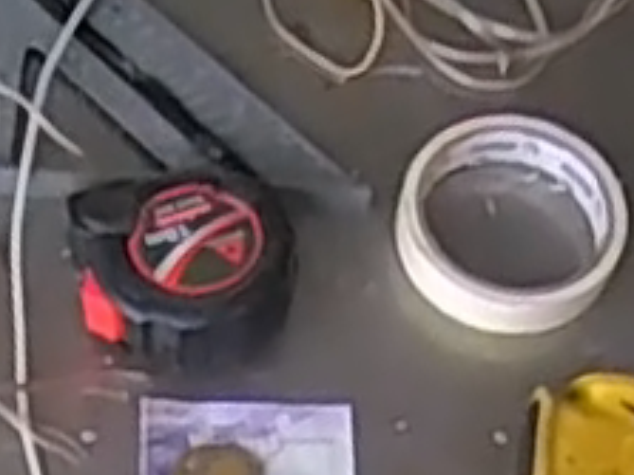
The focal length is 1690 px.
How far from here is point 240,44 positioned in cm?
76.7

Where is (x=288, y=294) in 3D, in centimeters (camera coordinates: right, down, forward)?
(-1.2, 2.3, 69.1)

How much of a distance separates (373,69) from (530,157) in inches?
3.29

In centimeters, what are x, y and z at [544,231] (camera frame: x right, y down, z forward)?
(9.6, -0.2, 73.4)

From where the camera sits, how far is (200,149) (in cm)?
71.6

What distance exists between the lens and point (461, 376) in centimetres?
68.7

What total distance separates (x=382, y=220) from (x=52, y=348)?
0.154 m

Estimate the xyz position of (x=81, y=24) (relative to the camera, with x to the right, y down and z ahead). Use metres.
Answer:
(-0.106, -0.096, 0.755)

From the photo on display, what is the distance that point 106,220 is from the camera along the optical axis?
66.8 cm

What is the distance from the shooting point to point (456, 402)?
68.0cm

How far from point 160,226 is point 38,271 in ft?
0.183

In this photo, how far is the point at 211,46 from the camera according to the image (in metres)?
0.765

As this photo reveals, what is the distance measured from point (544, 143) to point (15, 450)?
25.9cm

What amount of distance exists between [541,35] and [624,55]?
0.135 ft

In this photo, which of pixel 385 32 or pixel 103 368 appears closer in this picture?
pixel 103 368

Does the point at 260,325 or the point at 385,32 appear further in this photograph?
the point at 385,32

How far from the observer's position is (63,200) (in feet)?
2.271

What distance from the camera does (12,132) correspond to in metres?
0.708

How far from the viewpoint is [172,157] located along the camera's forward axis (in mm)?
712

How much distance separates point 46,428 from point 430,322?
16.4 cm

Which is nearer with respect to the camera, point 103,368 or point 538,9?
point 103,368
